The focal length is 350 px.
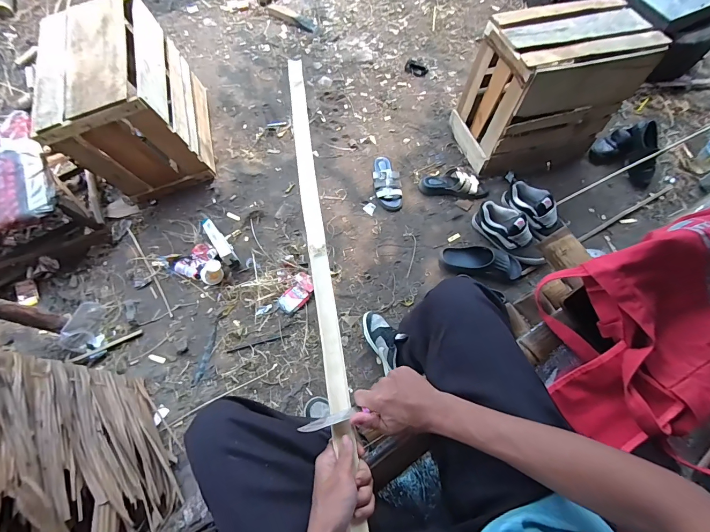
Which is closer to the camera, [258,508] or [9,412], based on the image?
[258,508]

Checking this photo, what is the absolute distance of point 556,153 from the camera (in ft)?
4.50

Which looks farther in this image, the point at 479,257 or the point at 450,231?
the point at 450,231

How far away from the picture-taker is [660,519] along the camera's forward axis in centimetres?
29.4

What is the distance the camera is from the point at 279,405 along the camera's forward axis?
38.13 inches

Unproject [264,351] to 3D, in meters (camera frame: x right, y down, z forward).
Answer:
(-0.275, 0.260, 1.060)

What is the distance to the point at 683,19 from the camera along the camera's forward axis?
4.659ft

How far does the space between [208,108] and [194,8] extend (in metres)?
0.67

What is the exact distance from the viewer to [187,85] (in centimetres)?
131.8

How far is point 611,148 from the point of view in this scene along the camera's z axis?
1.36 meters

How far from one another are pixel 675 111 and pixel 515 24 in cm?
94.4

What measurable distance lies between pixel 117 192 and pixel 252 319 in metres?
0.81

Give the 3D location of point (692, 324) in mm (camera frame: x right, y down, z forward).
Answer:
(515, 89, 533)

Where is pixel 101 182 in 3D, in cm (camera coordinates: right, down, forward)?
(-100.1, -32.9, 137.5)

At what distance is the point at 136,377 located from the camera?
0.99 meters

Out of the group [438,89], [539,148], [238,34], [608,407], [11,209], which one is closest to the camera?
[608,407]

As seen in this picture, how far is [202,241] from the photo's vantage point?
1223mm

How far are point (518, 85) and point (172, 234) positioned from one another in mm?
1249

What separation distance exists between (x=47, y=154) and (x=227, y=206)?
607 mm

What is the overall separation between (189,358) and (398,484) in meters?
0.78

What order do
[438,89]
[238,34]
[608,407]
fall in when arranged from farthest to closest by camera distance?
[238,34], [438,89], [608,407]

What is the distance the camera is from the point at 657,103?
59.82 inches

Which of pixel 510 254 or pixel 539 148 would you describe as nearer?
pixel 510 254
